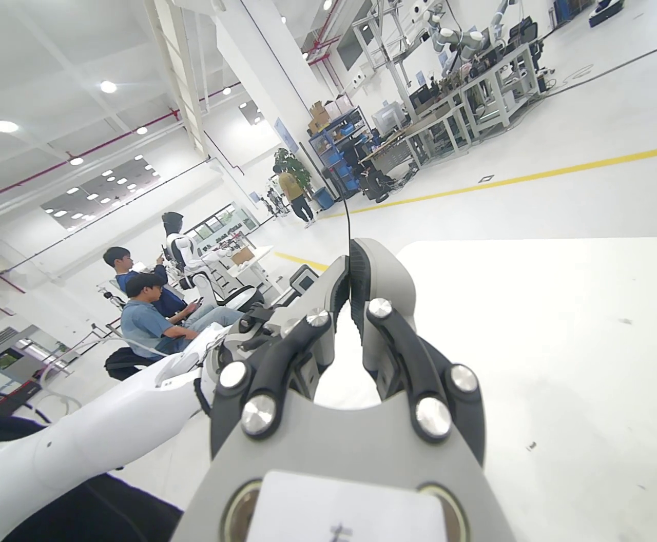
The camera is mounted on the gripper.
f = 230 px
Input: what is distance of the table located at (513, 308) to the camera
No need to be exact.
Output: 40 centimetres.
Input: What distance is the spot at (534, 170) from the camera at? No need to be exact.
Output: 203 centimetres.
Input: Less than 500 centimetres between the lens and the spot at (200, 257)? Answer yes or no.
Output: Yes.
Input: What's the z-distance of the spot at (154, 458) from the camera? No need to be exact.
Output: 172 centimetres.
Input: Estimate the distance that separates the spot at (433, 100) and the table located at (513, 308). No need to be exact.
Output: 433 centimetres.
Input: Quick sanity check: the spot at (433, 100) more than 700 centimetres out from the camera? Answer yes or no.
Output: No.
